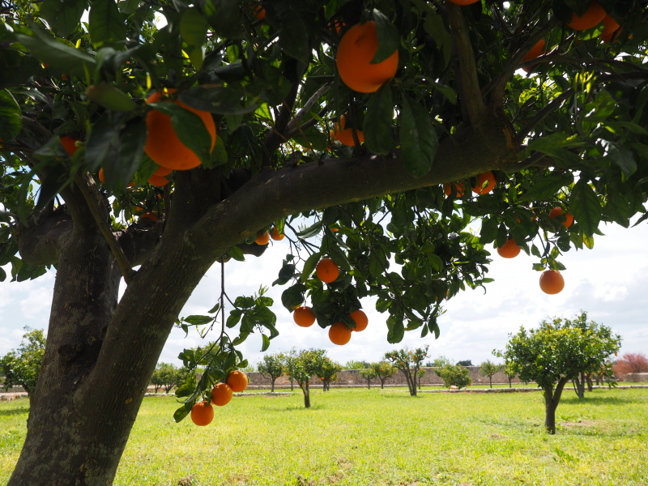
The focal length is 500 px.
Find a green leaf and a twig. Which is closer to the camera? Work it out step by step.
Green leaf: pixel (57, 52), depth ≈ 45.3 cm
Twig: pixel (103, 223), depth ≈ 86.8 cm
Comparison: 45.3 < 86.8
Closer to the camera: green leaf
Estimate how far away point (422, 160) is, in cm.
56.5
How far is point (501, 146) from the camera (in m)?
0.692
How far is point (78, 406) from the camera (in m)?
0.887
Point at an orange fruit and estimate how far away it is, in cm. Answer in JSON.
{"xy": [168, 138], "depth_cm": 50.6}
